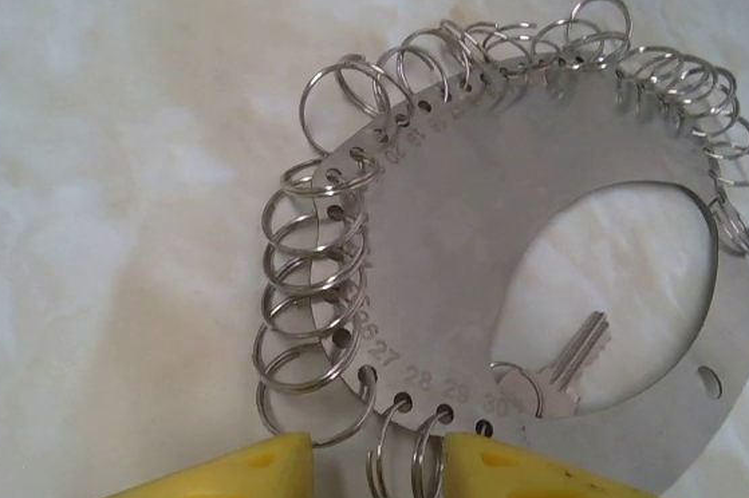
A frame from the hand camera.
[request] How far in front of the end effector tip, along its axis, is the silver key?
[reply] 1.3 inches
[request] Do I correct left or right to get aligned with the silver key?
[reply] Right
